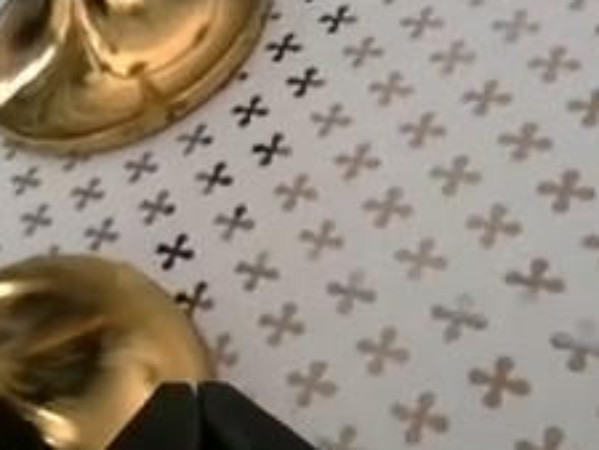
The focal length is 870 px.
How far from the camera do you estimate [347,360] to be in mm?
129

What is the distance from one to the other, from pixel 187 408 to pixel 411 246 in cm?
5.5

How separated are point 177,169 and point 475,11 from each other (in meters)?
0.060

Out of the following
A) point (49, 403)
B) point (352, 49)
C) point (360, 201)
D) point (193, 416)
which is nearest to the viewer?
point (193, 416)

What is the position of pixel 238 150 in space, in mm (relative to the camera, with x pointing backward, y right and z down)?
(-160, -12, -14)

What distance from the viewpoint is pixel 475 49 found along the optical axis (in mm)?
160

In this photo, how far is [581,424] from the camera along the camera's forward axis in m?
0.117

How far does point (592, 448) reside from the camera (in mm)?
115

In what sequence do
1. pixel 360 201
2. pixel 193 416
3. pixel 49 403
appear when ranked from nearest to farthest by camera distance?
pixel 193 416, pixel 49 403, pixel 360 201

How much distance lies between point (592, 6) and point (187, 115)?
0.071 m

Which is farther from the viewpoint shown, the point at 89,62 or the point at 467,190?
the point at 89,62

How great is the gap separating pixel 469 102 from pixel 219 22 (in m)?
0.051

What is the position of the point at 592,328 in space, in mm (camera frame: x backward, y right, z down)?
(-125, 38, 14)

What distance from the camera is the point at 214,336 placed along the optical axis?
137 millimetres

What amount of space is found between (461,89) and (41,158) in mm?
81

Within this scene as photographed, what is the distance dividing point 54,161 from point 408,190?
0.071 m

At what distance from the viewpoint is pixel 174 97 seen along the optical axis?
0.540 feet

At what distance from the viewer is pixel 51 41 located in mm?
173

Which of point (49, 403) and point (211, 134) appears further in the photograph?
point (211, 134)

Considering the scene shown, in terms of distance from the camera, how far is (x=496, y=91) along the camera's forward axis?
15.3 centimetres

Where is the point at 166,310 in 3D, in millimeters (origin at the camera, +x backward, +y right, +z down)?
(-137, -22, 14)

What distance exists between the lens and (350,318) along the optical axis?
13.4 centimetres

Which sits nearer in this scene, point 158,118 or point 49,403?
point 49,403
